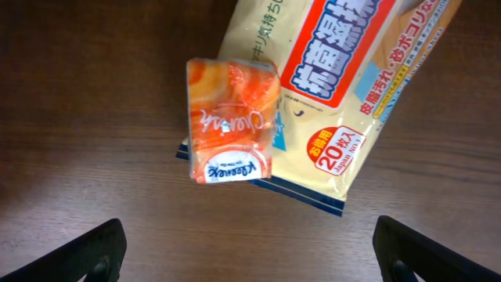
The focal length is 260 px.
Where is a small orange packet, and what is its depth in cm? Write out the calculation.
Pixel: (233, 86)
Opposite edges: (234, 60), (234, 180)
Size in pixels = 180 − 60 = 120 px
Actual size ≈ 7.2 cm
Distance = focal length × actual size ÷ size in pixels = 260 × 7.2 ÷ 120 = 15.6 cm
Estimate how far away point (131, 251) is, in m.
0.23
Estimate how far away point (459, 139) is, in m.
0.20
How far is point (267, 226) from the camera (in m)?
0.23
